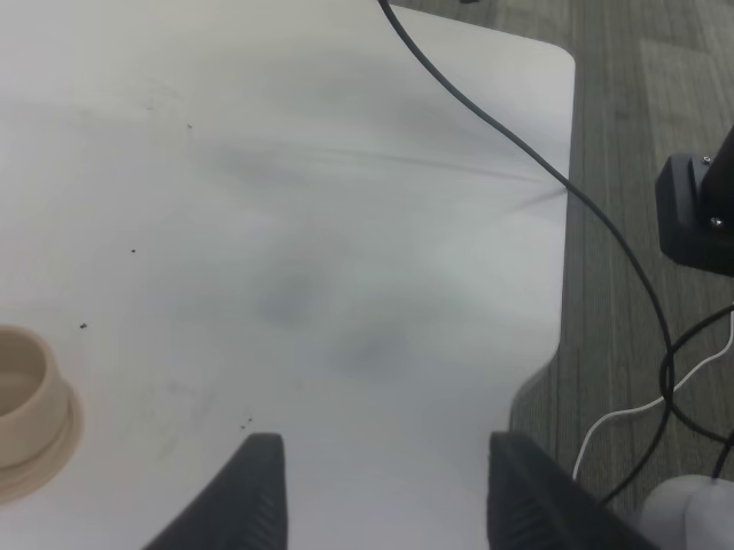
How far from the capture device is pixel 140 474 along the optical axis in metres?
0.307

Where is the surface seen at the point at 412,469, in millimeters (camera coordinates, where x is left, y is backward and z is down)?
(-21, -322, 90)

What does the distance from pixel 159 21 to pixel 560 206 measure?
1.025 ft

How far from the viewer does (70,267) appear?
14.57 inches

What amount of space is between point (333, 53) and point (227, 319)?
0.239 metres

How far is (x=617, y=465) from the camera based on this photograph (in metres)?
1.055

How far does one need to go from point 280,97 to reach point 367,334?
0.194 metres

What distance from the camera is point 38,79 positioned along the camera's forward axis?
0.457 metres

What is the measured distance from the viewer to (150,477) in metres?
0.307

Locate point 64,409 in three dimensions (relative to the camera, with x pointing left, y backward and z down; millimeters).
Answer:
(130, -304, 59)

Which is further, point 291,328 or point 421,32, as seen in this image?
point 421,32

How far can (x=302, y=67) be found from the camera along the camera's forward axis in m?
0.492

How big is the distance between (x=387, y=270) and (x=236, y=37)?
23.0 centimetres

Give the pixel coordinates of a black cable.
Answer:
[544, 164]

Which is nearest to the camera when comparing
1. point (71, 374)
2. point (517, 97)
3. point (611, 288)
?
point (71, 374)

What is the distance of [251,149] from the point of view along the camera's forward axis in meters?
0.437

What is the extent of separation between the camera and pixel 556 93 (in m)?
0.502

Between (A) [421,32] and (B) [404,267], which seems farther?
(A) [421,32]
